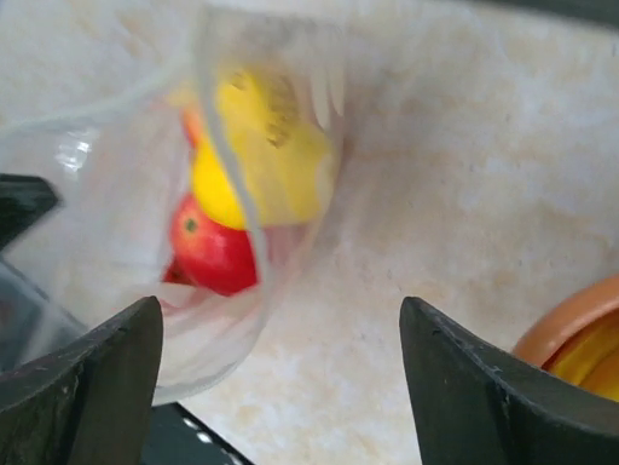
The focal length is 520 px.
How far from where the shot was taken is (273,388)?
0.394 m

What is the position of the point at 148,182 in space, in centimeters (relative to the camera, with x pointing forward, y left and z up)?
(45.5, 14.2, 4.4)

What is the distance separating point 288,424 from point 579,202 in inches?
9.81

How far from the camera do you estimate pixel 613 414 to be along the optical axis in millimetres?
72

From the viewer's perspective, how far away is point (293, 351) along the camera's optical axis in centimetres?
38.9

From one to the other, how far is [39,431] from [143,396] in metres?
0.053

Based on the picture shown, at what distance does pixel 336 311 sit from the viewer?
14.81 inches

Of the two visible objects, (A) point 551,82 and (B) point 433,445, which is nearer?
(B) point 433,445

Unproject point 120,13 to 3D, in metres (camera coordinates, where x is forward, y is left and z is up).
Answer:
(0.481, 0.177, 0.204)

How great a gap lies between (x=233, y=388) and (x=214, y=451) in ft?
0.174

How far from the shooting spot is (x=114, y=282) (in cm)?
46.5

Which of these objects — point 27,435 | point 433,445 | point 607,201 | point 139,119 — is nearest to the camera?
point 27,435

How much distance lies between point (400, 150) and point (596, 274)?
143mm

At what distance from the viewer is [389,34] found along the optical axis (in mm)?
370

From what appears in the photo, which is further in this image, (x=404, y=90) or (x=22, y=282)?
(x=22, y=282)

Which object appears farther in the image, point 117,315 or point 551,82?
point 551,82

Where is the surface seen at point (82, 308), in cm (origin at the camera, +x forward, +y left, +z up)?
(48.2, 21.2, -7.1)

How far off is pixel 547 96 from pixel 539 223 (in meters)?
0.079

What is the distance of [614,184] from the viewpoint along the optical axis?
308 mm

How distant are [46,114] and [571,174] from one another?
47.4cm

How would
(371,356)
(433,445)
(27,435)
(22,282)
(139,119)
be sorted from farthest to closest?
(22,282), (139,119), (371,356), (433,445), (27,435)

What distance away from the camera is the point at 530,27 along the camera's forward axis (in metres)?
0.332

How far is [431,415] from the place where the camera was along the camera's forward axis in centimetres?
11.8
